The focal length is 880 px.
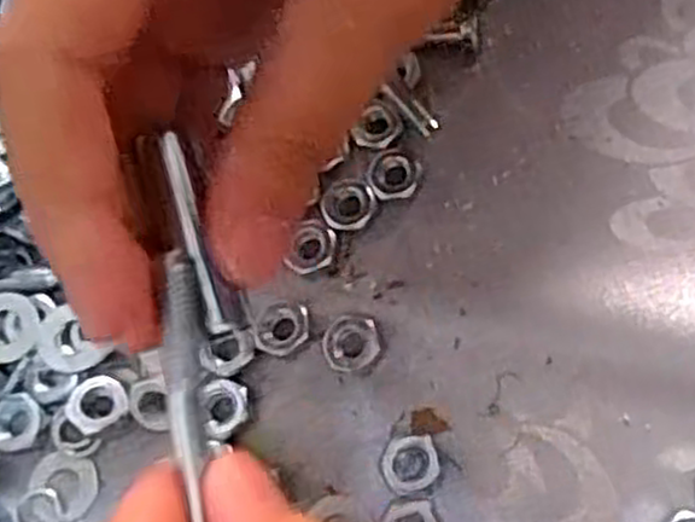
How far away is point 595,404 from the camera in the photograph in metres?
0.20

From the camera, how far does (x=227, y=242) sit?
0.16m

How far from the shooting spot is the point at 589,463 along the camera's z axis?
197 mm

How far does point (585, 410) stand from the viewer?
20.0 cm

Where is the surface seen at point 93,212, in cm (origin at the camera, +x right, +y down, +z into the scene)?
(-3.7, -0.8, 14.2)

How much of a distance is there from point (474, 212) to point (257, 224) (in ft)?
0.25

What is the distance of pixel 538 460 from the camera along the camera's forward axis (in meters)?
0.20

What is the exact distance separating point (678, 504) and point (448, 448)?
0.05m

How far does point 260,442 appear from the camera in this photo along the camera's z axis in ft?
0.71

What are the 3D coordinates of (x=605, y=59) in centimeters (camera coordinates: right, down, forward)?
(6.8, -5.3, 22.4)

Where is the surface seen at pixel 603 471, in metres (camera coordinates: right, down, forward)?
(0.058, 0.048, 0.196)

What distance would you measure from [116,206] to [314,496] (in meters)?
0.10

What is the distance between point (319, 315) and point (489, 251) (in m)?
0.04

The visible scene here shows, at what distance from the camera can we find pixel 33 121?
136 millimetres

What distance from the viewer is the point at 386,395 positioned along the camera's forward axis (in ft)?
0.70

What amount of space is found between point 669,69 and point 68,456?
0.578 ft

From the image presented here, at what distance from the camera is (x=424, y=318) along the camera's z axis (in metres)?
0.21

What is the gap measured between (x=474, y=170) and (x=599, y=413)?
68 millimetres
